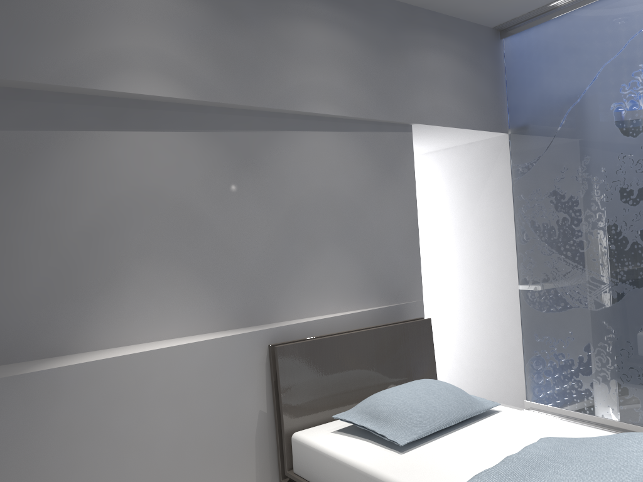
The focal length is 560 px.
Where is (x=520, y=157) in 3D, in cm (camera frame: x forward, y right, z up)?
(393, 141, 59)

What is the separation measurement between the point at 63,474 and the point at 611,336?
3109 mm

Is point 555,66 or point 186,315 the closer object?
point 186,315

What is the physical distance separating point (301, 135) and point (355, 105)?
15.5 inches

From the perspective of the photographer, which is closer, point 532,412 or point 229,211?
point 229,211

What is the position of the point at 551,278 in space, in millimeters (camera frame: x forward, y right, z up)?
(3784, 1564, -254)

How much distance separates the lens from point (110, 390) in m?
2.19

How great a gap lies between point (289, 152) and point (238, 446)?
4.89 ft

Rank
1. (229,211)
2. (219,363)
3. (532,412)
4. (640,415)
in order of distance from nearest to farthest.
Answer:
(219,363) < (229,211) < (640,415) < (532,412)

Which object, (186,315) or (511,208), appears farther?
(511,208)

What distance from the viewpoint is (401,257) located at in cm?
339

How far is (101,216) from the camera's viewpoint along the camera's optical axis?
7.90 ft

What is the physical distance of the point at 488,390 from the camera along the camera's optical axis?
14.1 feet

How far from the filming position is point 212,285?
8.81 feet

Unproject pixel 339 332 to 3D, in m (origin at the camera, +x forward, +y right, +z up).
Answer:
(2.92, 0.09, -0.48)

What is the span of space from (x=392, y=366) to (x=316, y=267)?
0.68 metres

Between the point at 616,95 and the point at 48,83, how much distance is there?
122 inches

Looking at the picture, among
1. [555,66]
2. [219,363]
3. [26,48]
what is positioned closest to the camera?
[26,48]

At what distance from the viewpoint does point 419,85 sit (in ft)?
11.5

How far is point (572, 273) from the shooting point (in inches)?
144

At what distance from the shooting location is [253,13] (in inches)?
110

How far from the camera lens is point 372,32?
129 inches

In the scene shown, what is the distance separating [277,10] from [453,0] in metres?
1.23
